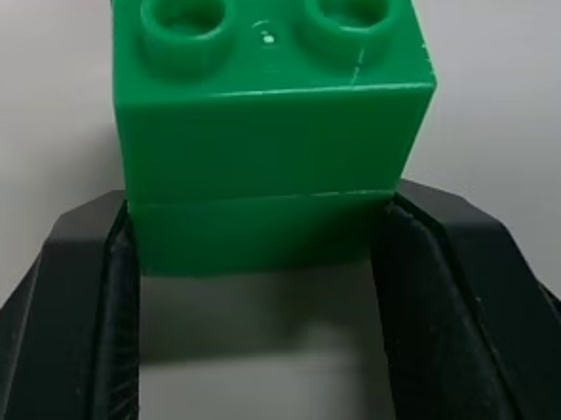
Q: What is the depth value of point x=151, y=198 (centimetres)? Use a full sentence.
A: Along the camera's viewing axis, point x=151, y=198 is 9.1 cm out.
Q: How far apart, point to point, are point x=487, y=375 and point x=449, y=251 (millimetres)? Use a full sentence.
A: Measured in 3D, the distance from point x=487, y=375 to point x=449, y=251 is 16 mm.
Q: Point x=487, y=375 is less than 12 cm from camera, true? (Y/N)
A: Y
